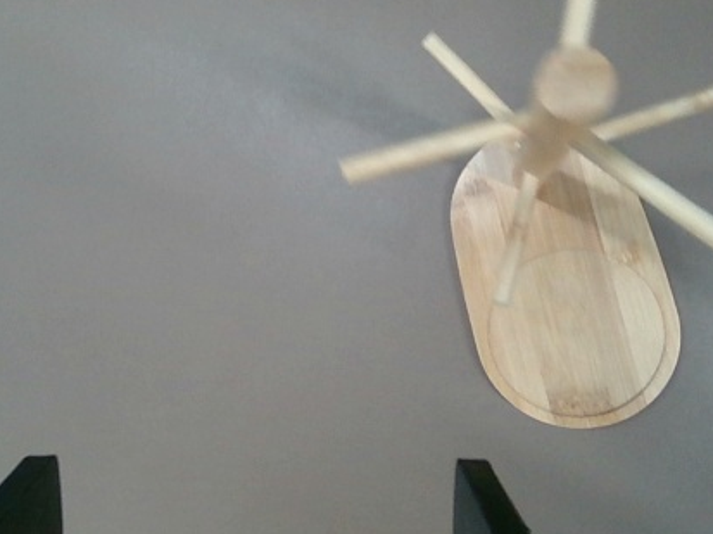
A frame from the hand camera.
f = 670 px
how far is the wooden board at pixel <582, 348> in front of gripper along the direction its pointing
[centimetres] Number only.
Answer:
30.8
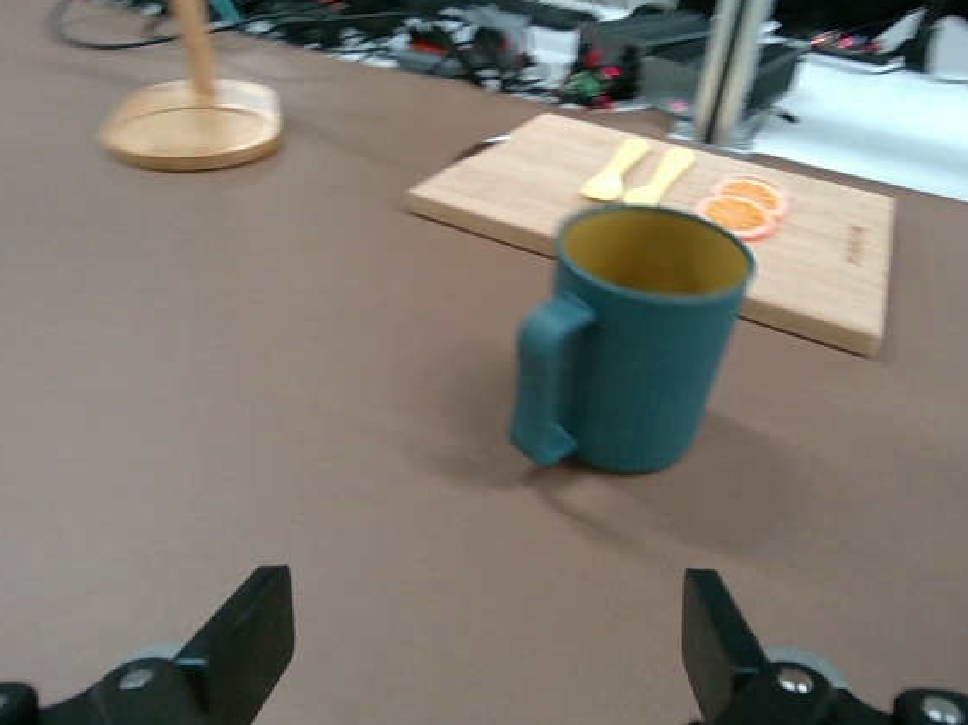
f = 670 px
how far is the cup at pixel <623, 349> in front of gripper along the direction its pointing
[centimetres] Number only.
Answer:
9.6
